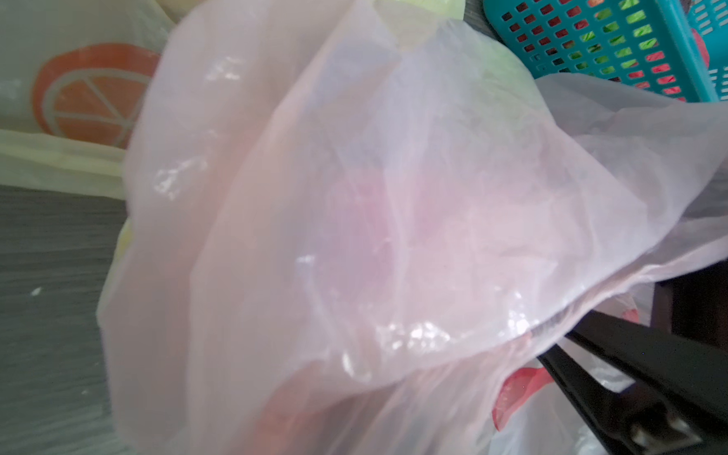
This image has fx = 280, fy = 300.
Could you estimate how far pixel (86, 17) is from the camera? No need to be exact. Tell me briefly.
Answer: Approximately 96 mm.
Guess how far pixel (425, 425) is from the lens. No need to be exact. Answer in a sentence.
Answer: I'd estimate 67 mm.
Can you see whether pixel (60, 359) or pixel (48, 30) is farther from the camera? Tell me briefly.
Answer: Pixel (60, 359), by depth.
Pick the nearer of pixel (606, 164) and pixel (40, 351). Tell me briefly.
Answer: Should be pixel (606, 164).
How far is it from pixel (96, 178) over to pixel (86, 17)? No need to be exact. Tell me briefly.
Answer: Around 52 mm, point to point.
